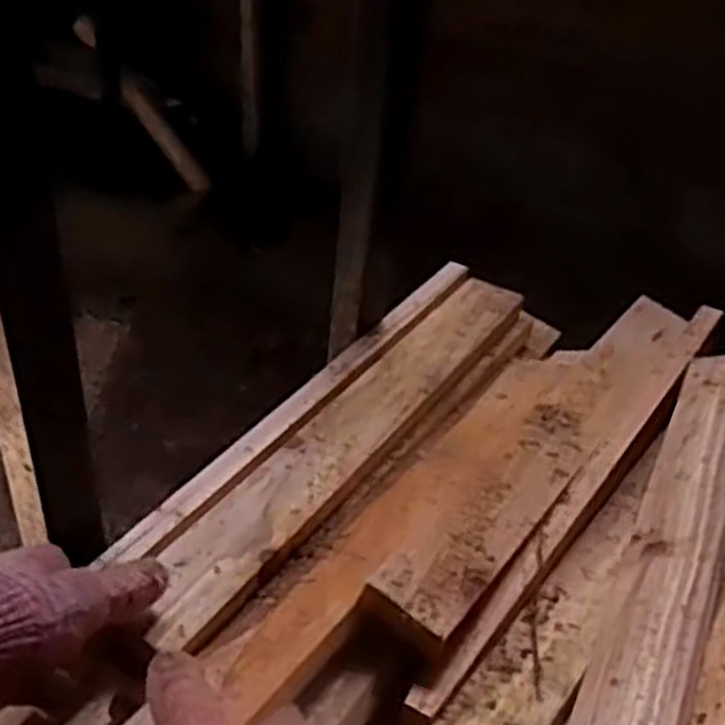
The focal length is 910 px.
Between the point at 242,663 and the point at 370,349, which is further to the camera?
the point at 370,349

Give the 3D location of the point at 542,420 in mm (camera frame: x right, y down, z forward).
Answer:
(129, 43, 672)

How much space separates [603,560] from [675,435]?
0.404ft

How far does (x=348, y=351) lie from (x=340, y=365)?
2.4cm

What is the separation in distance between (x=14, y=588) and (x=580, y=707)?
0.291 meters

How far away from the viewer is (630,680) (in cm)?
47.6

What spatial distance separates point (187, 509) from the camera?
21.74 inches

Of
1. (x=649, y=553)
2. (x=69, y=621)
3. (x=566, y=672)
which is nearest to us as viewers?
(x=69, y=621)

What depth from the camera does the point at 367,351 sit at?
28.54 inches

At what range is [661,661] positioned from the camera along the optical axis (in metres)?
0.483

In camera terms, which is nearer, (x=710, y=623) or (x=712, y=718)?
(x=712, y=718)

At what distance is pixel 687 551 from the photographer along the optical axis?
0.552 meters

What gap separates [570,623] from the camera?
543mm

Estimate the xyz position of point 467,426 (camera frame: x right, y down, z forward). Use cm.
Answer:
(7.7, 4.9, 68.7)

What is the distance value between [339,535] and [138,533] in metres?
0.125

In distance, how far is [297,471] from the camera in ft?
1.913

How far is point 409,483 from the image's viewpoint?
2.033 feet

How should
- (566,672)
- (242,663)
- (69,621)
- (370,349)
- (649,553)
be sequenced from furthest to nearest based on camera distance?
1. (370,349)
2. (649,553)
3. (566,672)
4. (242,663)
5. (69,621)

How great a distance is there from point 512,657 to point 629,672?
0.066 metres

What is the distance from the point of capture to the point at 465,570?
524 mm

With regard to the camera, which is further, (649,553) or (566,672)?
(649,553)

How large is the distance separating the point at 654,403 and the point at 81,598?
47.6 centimetres

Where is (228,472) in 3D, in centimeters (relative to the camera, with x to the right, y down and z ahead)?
(-8.7, 7.2, 58.5)
